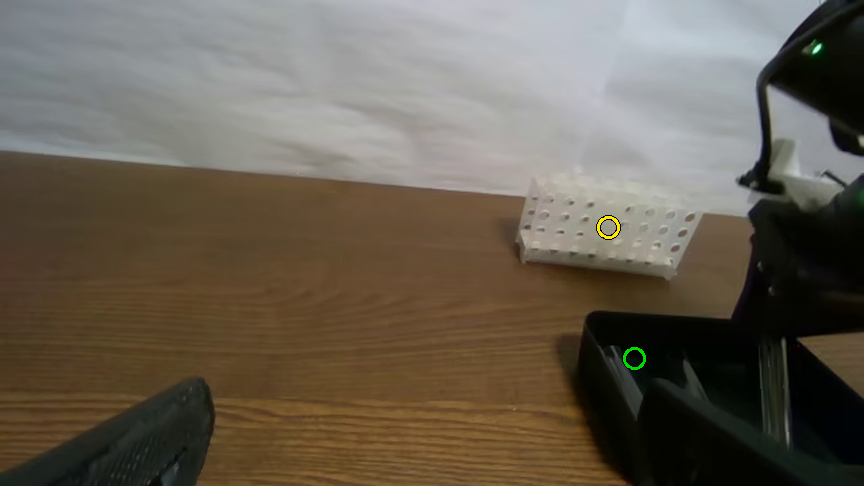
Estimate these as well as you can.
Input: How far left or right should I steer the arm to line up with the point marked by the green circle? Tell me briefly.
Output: 0.173 m right, more or less.
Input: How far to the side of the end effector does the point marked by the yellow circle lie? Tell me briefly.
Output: Should be 0.192 m right.
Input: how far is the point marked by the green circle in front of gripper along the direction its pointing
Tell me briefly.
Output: 0.222 m from the fingertips.
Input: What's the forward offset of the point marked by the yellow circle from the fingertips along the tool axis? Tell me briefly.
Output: Approx. 0.371 m.
